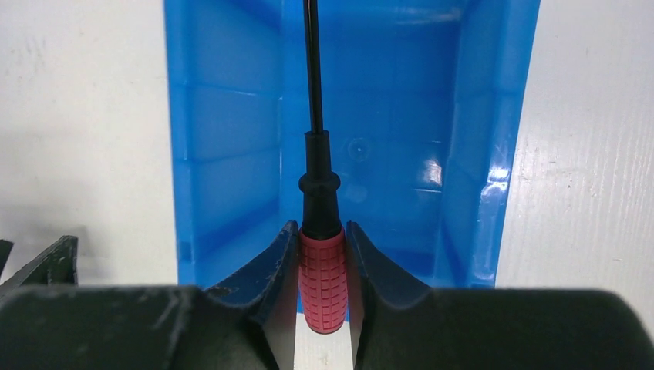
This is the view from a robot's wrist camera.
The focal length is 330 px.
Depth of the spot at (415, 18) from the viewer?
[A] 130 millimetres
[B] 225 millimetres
B
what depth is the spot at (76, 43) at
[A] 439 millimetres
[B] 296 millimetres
B
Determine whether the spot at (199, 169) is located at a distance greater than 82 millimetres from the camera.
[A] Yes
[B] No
A
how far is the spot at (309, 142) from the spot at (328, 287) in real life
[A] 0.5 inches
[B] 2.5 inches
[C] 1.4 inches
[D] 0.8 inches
B
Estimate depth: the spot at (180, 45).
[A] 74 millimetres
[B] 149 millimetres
B
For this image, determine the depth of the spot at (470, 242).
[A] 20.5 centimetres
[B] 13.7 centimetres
B
